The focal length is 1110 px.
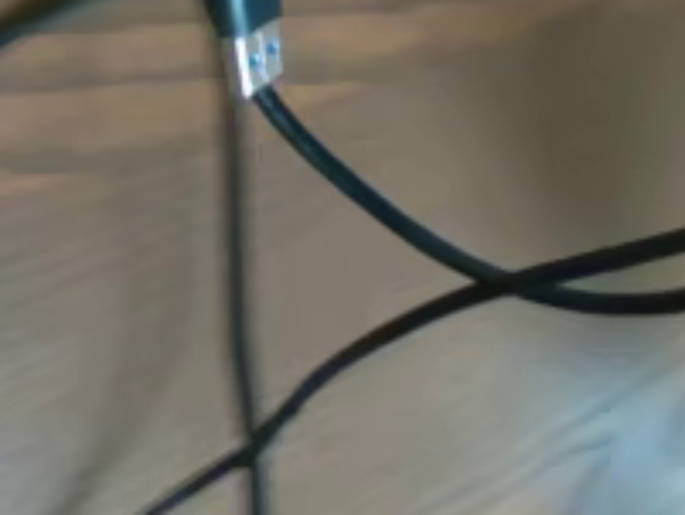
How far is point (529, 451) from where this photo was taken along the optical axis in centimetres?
43.0

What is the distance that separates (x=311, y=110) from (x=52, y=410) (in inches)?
4.51

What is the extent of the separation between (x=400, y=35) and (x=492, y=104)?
5.3 centimetres

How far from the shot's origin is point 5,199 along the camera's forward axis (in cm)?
27.2

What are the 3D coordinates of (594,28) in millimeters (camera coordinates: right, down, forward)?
(99, -89, 424)

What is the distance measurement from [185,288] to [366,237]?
0.070 m

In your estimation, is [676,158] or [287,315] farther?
[676,158]

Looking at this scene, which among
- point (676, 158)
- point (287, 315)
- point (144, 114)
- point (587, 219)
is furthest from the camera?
point (676, 158)

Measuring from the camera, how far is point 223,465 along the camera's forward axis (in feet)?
1.080

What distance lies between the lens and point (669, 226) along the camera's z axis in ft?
1.572

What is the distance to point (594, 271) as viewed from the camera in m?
0.444

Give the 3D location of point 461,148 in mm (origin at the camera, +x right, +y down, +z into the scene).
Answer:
(42, -38, 382)

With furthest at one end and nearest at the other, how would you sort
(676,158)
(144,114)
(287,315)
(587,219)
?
(676,158)
(587,219)
(287,315)
(144,114)

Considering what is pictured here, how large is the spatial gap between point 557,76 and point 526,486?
158 mm

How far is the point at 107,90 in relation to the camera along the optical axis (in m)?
0.287

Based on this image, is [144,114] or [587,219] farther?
[587,219]

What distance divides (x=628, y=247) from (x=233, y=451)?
20.3cm

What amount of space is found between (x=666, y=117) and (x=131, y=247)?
0.872 feet

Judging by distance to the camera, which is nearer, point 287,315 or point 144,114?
point 144,114

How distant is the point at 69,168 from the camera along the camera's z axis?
283 millimetres

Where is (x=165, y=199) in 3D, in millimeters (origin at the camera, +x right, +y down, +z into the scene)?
(-47, -16, 303)

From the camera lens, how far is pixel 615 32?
43.5cm

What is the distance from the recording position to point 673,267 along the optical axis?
1.596ft
